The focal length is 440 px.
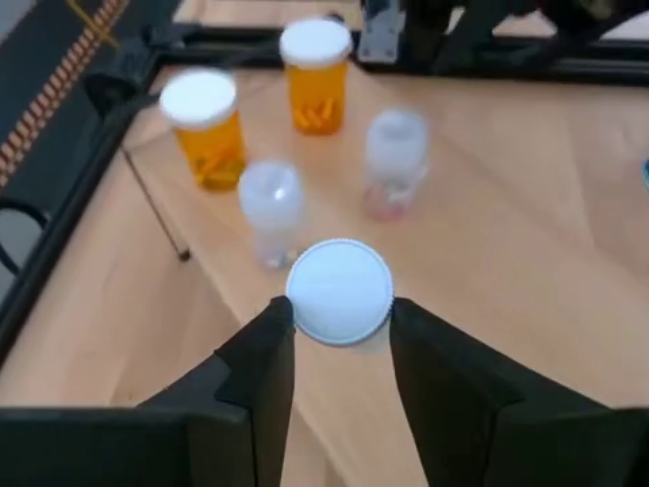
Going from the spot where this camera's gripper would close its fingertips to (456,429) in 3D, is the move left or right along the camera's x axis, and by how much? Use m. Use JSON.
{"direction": "right", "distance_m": 0.018}

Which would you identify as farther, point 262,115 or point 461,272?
point 262,115

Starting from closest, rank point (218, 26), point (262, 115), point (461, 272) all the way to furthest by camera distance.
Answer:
point (461, 272) → point (262, 115) → point (218, 26)

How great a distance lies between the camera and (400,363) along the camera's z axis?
98mm

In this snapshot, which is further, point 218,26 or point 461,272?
point 218,26

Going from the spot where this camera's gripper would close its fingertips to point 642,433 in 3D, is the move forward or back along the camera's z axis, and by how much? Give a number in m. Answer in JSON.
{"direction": "back", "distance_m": 0.070}

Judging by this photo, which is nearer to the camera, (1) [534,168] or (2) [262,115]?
(2) [262,115]

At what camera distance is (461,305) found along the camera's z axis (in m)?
0.247

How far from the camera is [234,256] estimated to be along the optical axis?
26.7cm

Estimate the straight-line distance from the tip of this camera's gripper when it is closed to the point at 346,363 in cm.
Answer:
12.8

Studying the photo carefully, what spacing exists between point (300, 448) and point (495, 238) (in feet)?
0.701

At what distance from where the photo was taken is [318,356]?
0.232 metres

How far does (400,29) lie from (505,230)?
1.385ft

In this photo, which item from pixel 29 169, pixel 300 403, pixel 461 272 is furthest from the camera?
pixel 29 169

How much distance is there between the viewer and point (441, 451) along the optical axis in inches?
3.12

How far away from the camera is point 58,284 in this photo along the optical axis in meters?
0.420

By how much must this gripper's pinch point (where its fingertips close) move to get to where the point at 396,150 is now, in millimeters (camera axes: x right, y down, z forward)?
(34, -70, 128)

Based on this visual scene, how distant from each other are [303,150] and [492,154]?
28.3 cm

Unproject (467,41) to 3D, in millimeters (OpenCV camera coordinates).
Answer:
(68, -96, 212)

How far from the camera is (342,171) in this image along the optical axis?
0.303m

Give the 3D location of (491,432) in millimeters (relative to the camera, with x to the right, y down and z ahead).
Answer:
(24, 27, 63)

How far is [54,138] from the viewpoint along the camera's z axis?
67.41 inches

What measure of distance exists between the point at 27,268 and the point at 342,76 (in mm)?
348

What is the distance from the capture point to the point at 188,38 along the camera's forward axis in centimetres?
61.5

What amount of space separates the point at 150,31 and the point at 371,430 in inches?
25.00

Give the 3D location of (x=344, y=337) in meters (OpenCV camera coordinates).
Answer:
(0.005, 0.023, 0.106)

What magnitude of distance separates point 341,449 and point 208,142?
184mm
